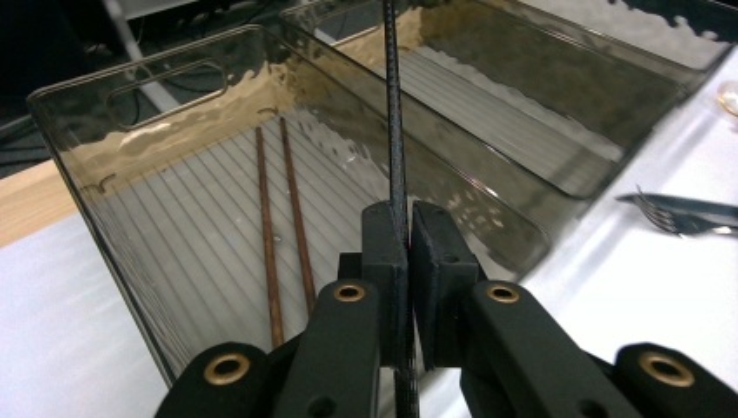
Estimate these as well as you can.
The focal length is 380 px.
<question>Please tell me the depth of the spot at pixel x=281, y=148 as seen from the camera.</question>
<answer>Around 30.5 centimeters</answer>
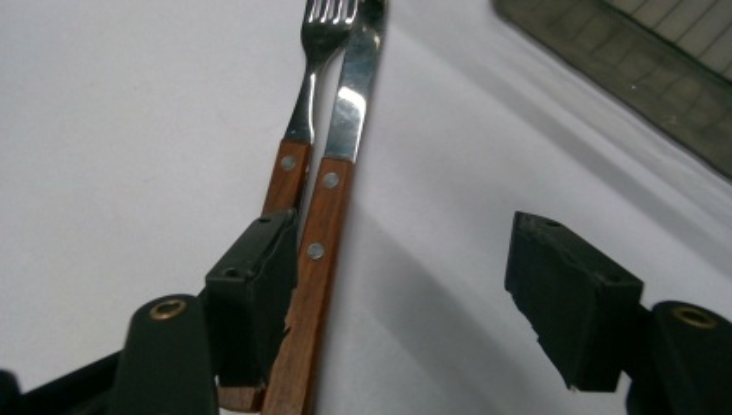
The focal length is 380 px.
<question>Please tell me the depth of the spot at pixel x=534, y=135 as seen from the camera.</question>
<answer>Around 14.7 centimeters</answer>
